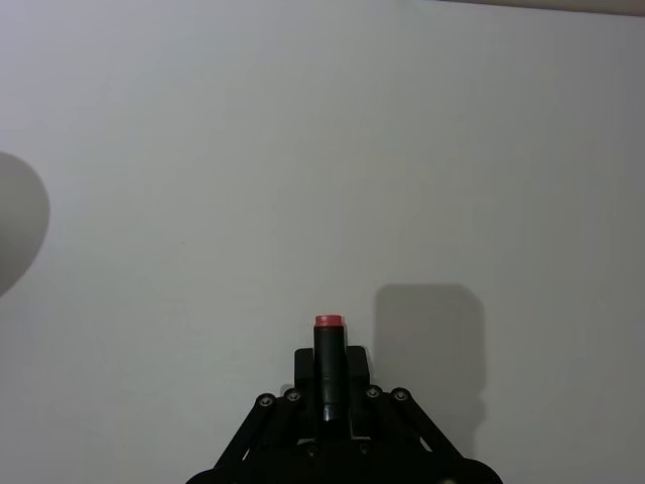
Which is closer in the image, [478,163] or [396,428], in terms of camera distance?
[396,428]

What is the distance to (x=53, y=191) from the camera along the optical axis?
210 millimetres

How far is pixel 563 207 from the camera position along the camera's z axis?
0.210m

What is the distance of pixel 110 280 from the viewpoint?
19.7 cm

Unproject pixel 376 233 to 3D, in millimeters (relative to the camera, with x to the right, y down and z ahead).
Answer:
(29, -5, 205)

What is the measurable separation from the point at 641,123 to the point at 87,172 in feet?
1.017

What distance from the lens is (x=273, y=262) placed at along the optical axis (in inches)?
7.89

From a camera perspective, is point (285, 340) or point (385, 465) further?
point (285, 340)

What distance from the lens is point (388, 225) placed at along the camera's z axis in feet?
0.677

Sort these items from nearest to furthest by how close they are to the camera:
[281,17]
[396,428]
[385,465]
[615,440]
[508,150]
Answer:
[385,465]
[396,428]
[615,440]
[508,150]
[281,17]

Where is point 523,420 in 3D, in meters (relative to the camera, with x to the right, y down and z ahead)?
(0.094, 0.083, 0.182)

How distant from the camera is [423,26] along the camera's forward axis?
243 mm

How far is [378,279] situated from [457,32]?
163 mm

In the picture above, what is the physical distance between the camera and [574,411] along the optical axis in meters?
0.184

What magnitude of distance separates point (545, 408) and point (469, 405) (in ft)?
0.118

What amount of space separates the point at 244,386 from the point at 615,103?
0.256 meters

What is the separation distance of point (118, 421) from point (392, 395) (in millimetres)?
126

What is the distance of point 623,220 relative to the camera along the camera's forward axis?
0.208m

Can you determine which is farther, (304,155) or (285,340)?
(304,155)

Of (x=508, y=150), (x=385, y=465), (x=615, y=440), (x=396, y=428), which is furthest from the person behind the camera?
(x=508, y=150)

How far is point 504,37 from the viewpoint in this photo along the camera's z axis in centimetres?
24.0

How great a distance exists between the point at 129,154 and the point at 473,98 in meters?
0.197

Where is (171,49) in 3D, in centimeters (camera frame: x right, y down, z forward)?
(-9.0, -11.7, 23.9)
